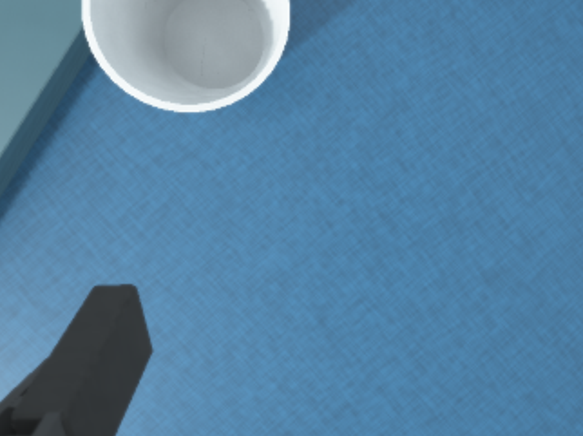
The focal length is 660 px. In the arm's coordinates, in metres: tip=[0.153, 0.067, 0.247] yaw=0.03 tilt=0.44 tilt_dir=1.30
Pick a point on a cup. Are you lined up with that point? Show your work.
Cup: at (185, 9)
Spot straight below the gripper: (332, 190)
Offset right in the picture ≈ -0.073 m
Offset up in the picture ≈ 0.098 m
Picture right, in the arm's axes = (cos(yaw), sin(yaw)) = (cos(0.03), sin(0.03)) = (1.000, 0.030)
Picture up, in the arm's axes = (-sin(yaw), cos(yaw)) = (-0.030, 1.000)
Move = offset right × picture right + offset up × picture up = -0.073 × (1.000, 0.030) + 0.098 × (-0.030, 1.000) = (-0.076, 0.096) m
Target = tip + move = (0.153, 0.067) + (-0.076, 0.096) = (0.077, 0.163) m
Length of the move = √((-0.076)² + 0.096²) = 0.122 m
Lined up (within 0.02 m)? 0.122 ≥ 0.02, so no
